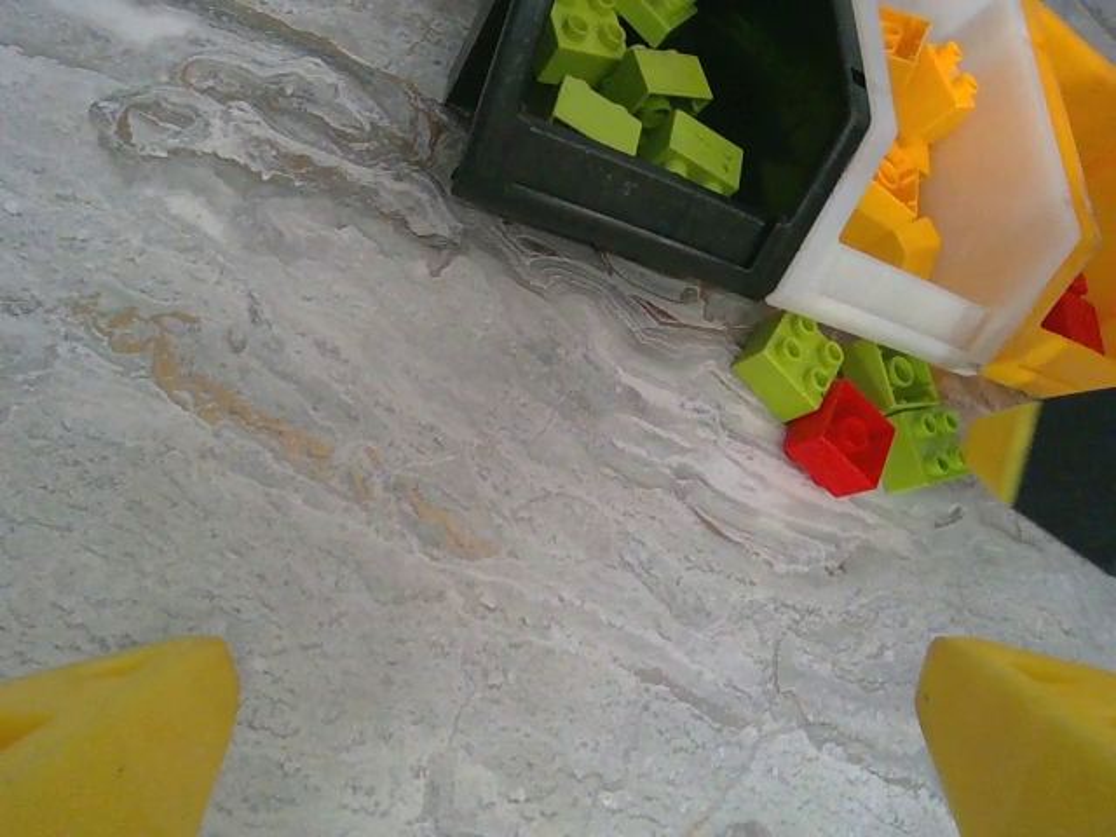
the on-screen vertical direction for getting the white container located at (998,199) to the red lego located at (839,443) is down
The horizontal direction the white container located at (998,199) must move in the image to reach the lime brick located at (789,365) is left.
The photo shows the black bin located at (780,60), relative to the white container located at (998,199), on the left.
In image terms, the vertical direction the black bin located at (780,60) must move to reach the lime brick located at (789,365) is down.
